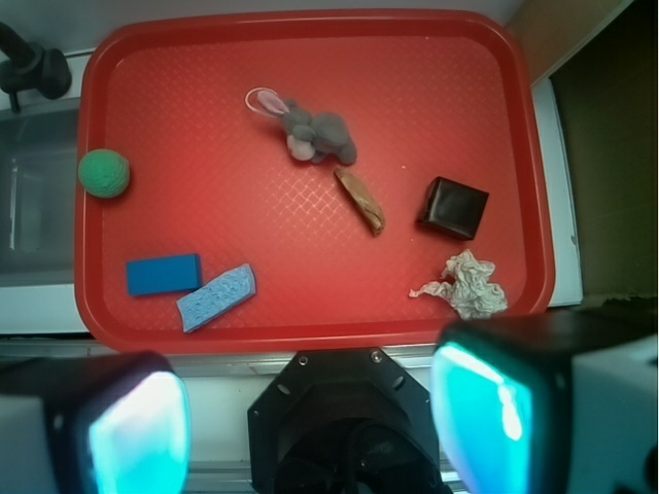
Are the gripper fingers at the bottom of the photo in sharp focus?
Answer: No, they are blurry
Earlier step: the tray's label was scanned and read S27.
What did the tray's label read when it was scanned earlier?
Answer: S27
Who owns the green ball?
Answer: Can't tell from the photo
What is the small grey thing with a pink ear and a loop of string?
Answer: A toy animal, probably a rabbit
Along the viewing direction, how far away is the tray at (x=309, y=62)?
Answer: 30.8 cm
